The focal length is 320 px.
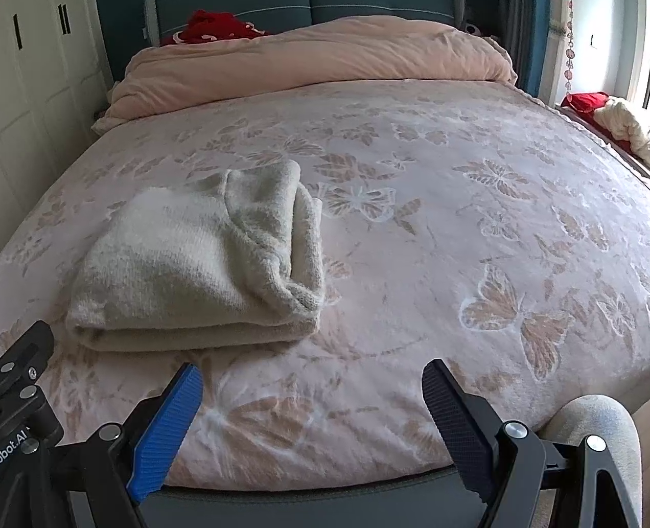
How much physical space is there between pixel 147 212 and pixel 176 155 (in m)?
0.35

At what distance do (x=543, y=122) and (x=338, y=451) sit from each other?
112.3 centimetres

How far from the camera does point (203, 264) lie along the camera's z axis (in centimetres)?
25.6

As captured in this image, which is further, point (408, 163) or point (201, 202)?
point (408, 163)

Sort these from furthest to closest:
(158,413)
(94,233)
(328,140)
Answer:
(328,140) → (94,233) → (158,413)

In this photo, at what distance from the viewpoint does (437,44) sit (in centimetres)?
111.2

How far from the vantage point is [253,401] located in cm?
23.4

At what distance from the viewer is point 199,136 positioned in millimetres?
671

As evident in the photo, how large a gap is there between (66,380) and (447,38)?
5.722 feet

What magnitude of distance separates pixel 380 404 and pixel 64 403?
312mm

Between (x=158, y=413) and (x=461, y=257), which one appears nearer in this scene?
(x=158, y=413)

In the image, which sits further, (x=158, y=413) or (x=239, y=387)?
(x=239, y=387)

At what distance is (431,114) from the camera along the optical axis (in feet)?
2.41

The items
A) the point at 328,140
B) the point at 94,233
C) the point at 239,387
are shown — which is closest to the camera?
the point at 239,387

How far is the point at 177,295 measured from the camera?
9.41 inches

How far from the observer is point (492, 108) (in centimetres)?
85.2

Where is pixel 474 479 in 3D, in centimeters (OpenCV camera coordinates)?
(4.1, 5.7, 6.3)

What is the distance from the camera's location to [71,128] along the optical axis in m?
1.23

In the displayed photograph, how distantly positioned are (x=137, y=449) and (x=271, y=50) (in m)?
1.16

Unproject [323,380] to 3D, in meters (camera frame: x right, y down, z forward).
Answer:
(-0.001, 0.095, 0.248)

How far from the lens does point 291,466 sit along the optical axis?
0.20 m

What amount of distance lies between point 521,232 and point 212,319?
1.297 ft

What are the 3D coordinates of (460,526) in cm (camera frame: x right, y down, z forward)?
(10.7, 19.7, 16.2)
